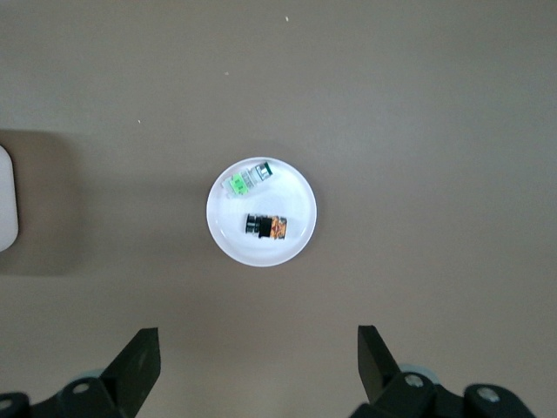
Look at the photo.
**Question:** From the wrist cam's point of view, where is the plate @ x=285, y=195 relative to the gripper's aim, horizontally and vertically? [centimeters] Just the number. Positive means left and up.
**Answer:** -2.3, 3.7

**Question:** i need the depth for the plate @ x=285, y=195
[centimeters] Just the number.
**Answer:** 57.6

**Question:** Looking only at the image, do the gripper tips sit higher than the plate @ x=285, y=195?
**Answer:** no

